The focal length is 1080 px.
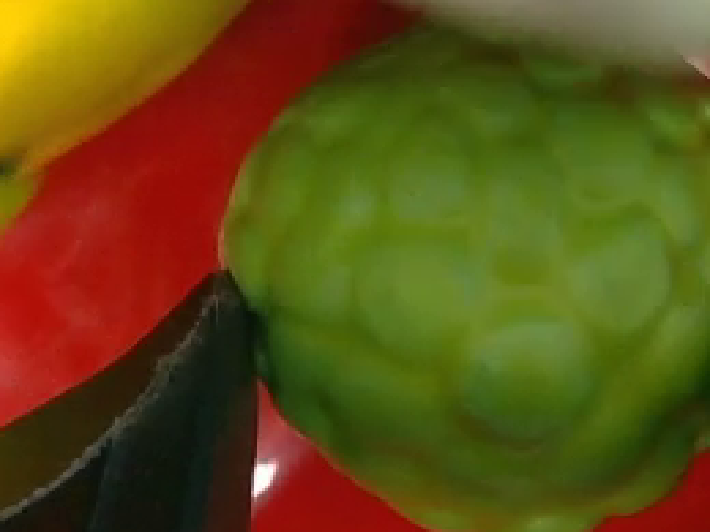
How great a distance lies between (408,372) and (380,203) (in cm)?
1.9

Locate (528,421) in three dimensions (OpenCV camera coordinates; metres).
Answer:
(0.019, 0.017, 0.116)

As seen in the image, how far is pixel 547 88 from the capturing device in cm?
12.2

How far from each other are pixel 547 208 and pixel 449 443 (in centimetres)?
2.8

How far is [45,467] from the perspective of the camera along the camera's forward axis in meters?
0.090

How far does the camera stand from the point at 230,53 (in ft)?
0.592

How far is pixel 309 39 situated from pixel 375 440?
0.081 metres

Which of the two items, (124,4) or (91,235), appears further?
(91,235)

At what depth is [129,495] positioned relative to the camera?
96 millimetres

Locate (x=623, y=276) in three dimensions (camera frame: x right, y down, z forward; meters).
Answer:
(0.029, 0.001, 0.115)

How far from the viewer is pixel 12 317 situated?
189 mm

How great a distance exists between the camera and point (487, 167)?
4.66 inches

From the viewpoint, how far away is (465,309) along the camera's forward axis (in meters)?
0.116

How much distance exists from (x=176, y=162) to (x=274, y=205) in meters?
0.059

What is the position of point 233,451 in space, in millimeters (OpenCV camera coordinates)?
(-13, 21, 129)

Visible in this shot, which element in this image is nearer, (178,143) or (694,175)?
(694,175)

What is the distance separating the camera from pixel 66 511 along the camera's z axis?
8.4cm

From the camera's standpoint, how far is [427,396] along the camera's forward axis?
0.119 metres
